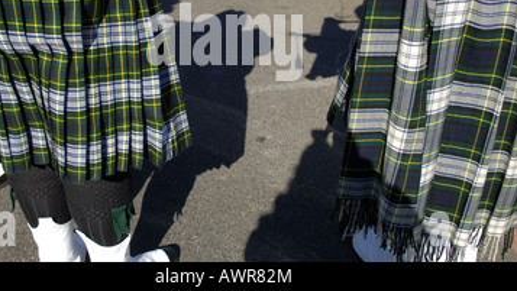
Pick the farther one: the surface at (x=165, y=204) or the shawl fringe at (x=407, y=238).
surface at (x=165, y=204)
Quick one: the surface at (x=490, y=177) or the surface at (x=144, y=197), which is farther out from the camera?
surface at (x=144, y=197)
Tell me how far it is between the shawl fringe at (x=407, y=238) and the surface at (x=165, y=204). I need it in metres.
0.63
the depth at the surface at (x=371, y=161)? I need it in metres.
1.43
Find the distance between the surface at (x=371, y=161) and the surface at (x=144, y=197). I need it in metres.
0.66
